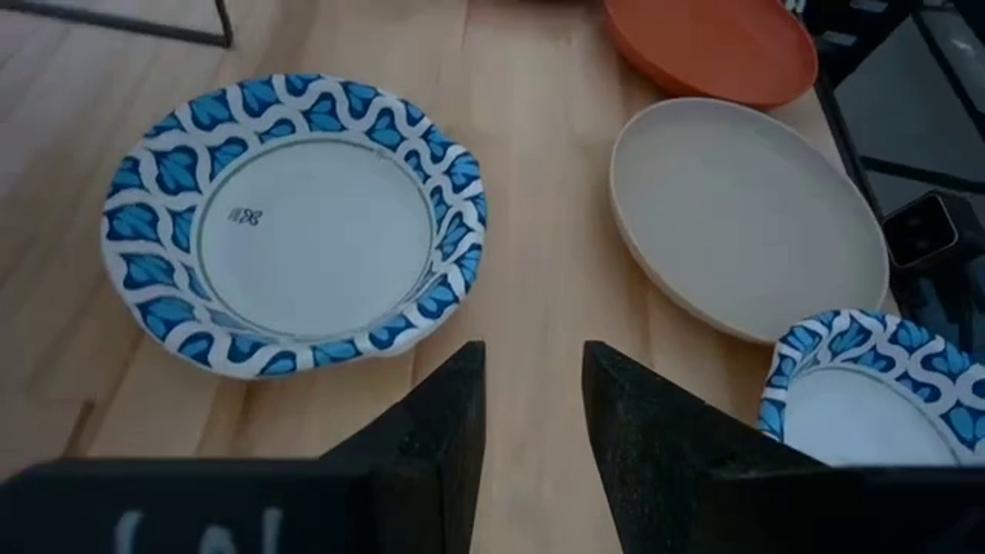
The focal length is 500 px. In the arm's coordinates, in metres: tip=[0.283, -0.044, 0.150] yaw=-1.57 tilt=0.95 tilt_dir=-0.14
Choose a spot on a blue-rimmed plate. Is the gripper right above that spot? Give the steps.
Blue-rimmed plate: pixel (873, 394)
Where the gripper would land: (454, 500)
Gap right in the picture ≈ 0.253 m
Gap up in the picture ≈ 0.066 m
Picture right, in the arm's axes = (cos(yaw), sin(yaw)) = (cos(-1.57), sin(-1.57)) = (0.001, -1.000)
Picture up, in the arm's axes = (-sin(yaw), cos(yaw)) = (1.000, 0.001)
Move = gap right * picture right + gap up * picture up = 0.253 * (0.001, -1.000) + 0.066 * (1.000, 0.001) = (0.066, -0.253) m
Target = tip + move = (0.283, -0.044) + (0.066, -0.253) = (0.349, -0.297) m
Distance to move = sqrt(0.066^2 + (-0.253)^2) = 0.261 m
Lined up (within 0.02 m)? 0.261 >= 0.02, so no
